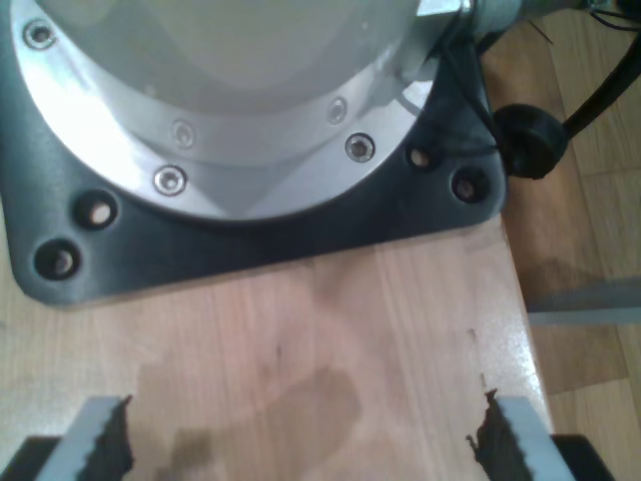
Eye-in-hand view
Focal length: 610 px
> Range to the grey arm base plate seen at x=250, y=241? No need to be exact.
around 0.16 metres
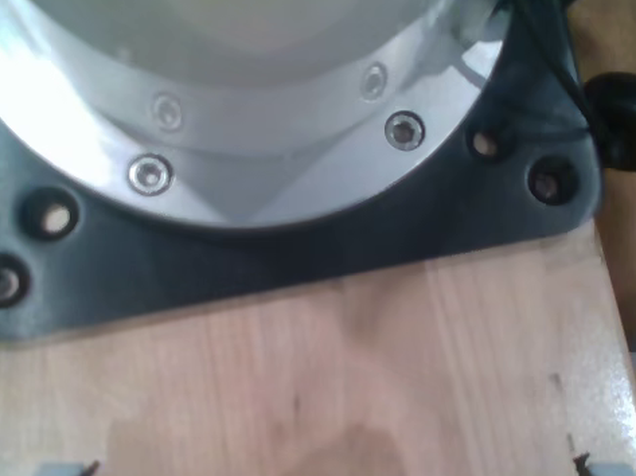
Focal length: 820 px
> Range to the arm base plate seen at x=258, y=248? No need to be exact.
around 0.16 metres
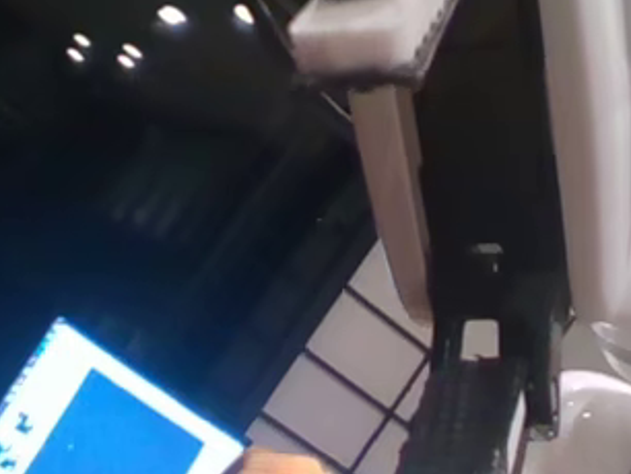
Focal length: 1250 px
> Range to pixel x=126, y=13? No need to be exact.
around 2.57 metres
